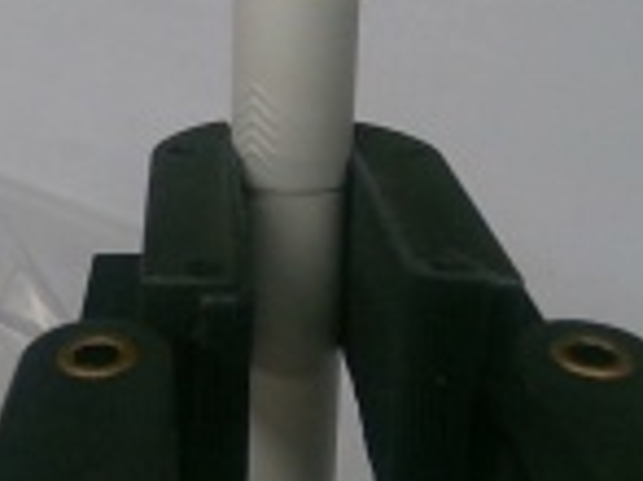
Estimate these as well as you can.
I'd like the distance from the camera to the pen @ (299,107). (Unit: meters) Just the number. 0.091
I'd like the distance from the camera to the point at (282,229). (Unit: meters) Just the number. 0.096
I'd like the distance from the camera to the point at (199,107). (Unit: meters) Just the number. 0.303
I'd like the distance from the camera to the point at (395,32). (Unit: meters) Just the number. 0.313
I'd like the distance from the camera to the point at (107,50). (Unit: meters) Just the number. 0.319
I'd like the distance from the camera to the point at (360,72). (Unit: meters) Just the number. 0.305
Checking: how far is the point at (509,102) from my camera right now, in meters? Just the number. 0.295
